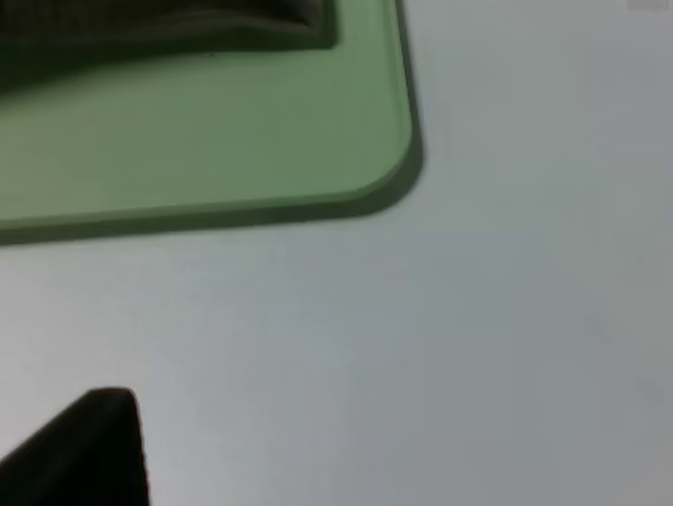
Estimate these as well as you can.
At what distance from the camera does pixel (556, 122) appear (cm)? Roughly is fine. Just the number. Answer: 41
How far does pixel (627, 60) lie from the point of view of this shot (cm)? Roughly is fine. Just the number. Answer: 43
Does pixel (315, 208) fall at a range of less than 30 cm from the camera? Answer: no
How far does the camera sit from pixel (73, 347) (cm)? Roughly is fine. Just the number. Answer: 37
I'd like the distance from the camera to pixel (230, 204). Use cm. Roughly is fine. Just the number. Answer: 38
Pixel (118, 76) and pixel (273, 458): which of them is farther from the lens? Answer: pixel (118, 76)
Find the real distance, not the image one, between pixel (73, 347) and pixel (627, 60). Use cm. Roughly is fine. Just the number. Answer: 26
